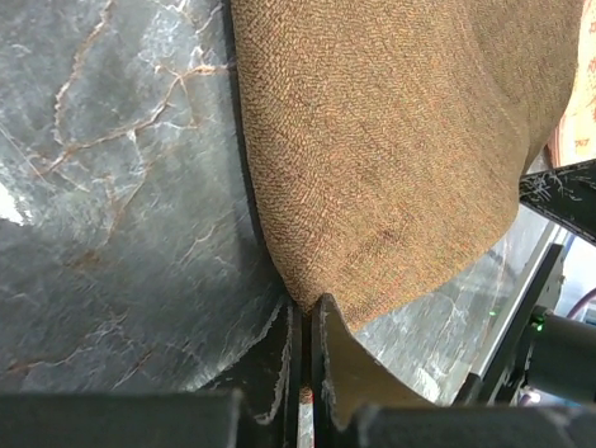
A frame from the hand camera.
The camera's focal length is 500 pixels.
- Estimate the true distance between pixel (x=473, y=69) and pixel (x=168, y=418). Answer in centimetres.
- 20.0cm
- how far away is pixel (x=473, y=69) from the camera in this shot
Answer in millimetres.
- 200mm
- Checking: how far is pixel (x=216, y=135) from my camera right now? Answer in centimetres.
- 11.9cm
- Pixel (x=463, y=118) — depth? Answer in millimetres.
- 201mm
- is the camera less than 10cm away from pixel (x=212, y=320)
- No
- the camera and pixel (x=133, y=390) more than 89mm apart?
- Yes
